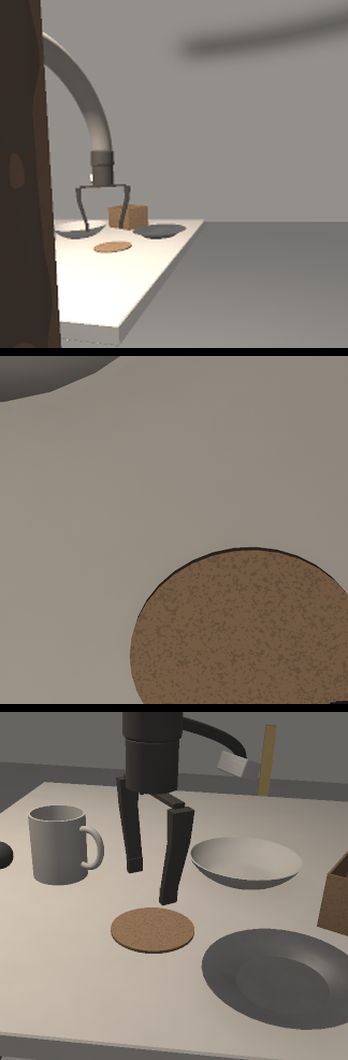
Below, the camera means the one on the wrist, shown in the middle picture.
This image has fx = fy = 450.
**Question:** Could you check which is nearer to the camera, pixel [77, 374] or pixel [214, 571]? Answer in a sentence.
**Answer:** It looks like pixel [77, 374] is nearer.

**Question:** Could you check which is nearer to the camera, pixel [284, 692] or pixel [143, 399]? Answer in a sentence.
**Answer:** It looks like pixel [143, 399] is nearer.

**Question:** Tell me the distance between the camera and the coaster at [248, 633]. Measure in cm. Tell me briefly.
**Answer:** About 19.6 cm.

